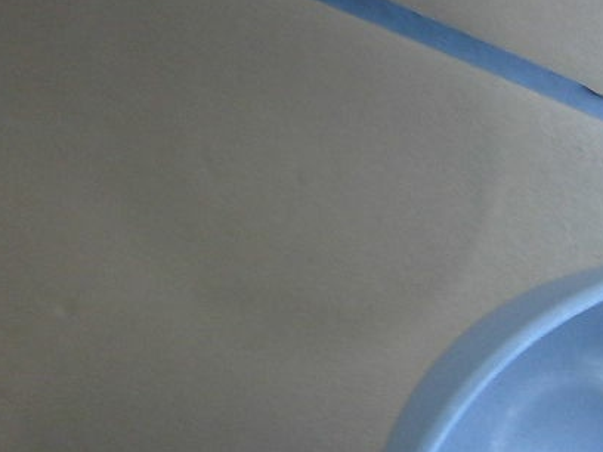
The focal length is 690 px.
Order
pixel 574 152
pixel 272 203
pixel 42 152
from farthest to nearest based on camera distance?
1. pixel 574 152
2. pixel 272 203
3. pixel 42 152

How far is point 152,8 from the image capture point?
0.771 feet

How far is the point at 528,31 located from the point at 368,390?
0.520 feet

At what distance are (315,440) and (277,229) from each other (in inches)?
3.50

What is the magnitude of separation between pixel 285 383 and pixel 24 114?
0.139 metres

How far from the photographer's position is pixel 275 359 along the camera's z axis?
27.1cm

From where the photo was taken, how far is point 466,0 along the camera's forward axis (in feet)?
0.854

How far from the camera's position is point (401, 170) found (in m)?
0.268

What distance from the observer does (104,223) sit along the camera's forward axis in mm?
246

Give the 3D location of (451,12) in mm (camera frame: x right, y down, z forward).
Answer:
(58, -82, 260)

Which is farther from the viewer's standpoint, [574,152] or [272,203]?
[574,152]

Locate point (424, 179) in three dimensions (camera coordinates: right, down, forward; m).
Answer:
(0.049, -0.018, 0.271)

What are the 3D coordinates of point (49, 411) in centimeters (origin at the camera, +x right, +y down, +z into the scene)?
(-9.1, 6.7, 25.4)

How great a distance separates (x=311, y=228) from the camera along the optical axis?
26.4 cm

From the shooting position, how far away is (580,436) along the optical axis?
20.0cm

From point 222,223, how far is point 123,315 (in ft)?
0.159

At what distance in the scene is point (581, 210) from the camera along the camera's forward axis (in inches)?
11.42

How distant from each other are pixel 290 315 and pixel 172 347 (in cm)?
4.6

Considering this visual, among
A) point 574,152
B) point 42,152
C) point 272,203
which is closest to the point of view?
point 42,152

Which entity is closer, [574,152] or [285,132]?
[285,132]

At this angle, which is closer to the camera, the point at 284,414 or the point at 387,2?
the point at 387,2

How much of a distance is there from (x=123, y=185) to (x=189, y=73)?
46mm

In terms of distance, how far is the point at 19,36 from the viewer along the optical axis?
0.227m
